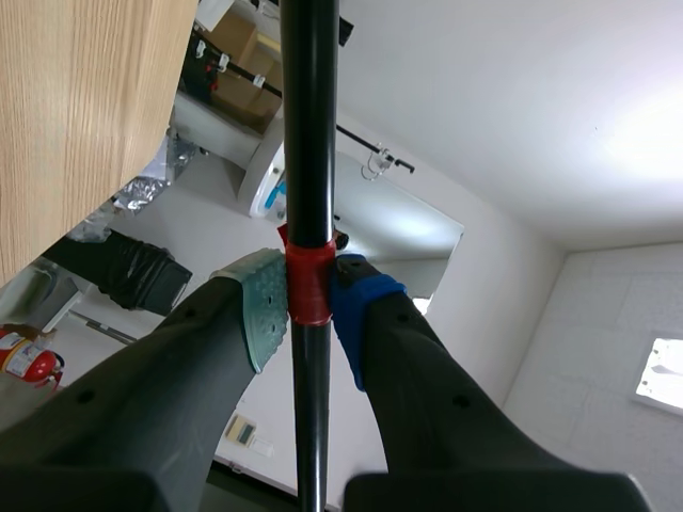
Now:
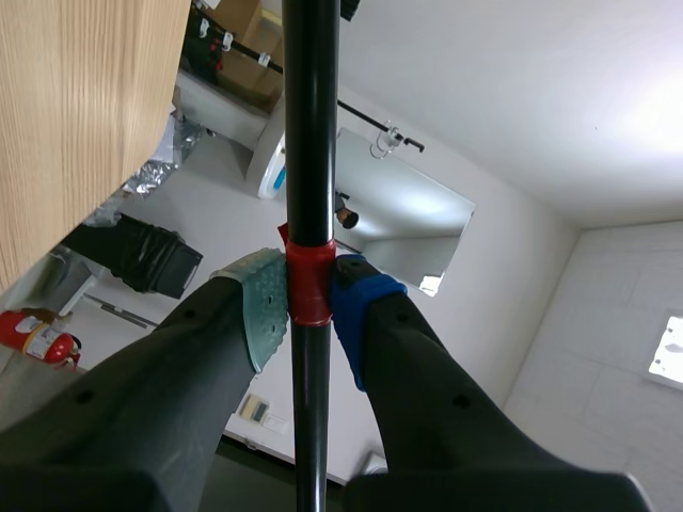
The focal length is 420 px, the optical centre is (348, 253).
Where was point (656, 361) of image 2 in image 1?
[643, 382]
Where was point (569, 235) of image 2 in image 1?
[556, 257]
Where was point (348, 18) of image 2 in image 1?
[341, 43]
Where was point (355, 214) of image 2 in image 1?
[345, 235]
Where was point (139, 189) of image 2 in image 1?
[130, 205]
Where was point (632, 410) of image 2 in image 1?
[620, 432]
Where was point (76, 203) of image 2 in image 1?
[75, 203]
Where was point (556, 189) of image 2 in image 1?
[543, 212]
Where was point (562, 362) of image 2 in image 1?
[551, 383]
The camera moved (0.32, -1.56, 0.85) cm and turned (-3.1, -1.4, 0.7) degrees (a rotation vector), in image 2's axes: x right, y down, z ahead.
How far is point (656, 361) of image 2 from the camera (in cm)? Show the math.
Same point in image 1: (643, 382)
Lens distortion: small
Without the rotation = (643, 382) rotated by (3.1, 1.4, -0.7) degrees = (655, 356)
Shift in y = 356 - 361 = -5 px, too small to triangulate
Depth by eye ≈ 180.4 cm
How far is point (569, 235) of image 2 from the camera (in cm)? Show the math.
Same point in image 1: (556, 257)
Lens distortion: small
Without the rotation = (556, 257) rotated by (3.1, 1.4, -0.7) degrees = (569, 232)
Shift in y = 232 - 235 = -3 px, too small to triangulate
Depth by eye ≈ 265.3 cm
